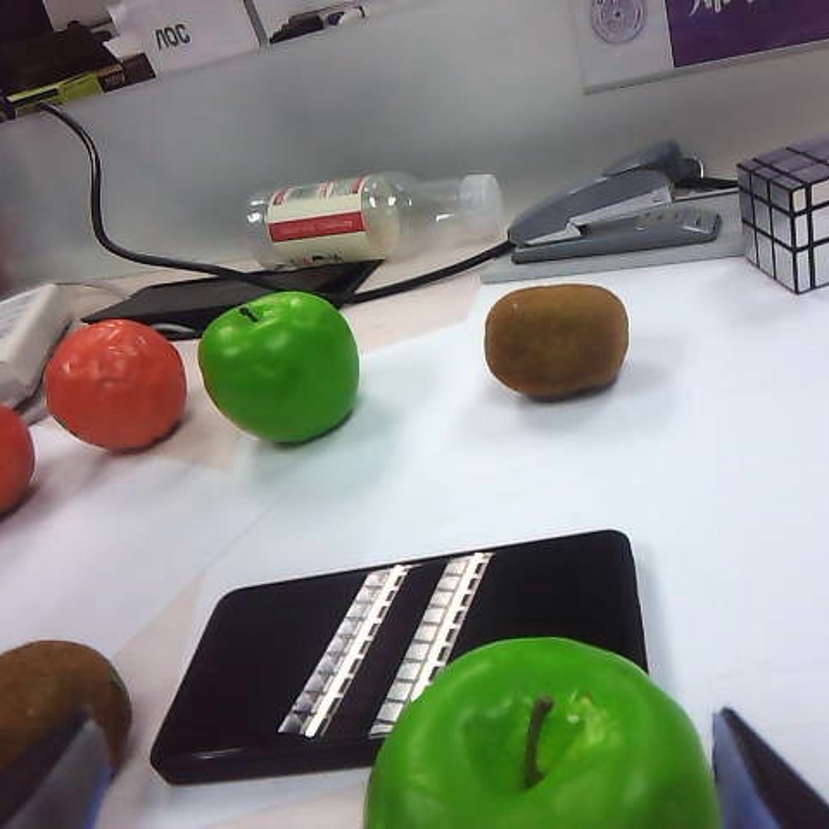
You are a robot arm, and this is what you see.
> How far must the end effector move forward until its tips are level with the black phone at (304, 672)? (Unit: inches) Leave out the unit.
4.8
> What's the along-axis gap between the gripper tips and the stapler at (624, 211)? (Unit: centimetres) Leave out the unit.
42.6
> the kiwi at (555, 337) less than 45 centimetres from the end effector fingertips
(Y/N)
Y.
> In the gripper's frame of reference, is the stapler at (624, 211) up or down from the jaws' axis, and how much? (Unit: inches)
down: 2.7
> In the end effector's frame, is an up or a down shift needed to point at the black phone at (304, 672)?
down
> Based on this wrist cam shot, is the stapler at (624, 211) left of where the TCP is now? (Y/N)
N.
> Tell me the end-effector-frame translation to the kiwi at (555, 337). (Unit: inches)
right: 1.5; down: 3.1; forward: 10.4
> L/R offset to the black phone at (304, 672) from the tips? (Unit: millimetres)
left: 54
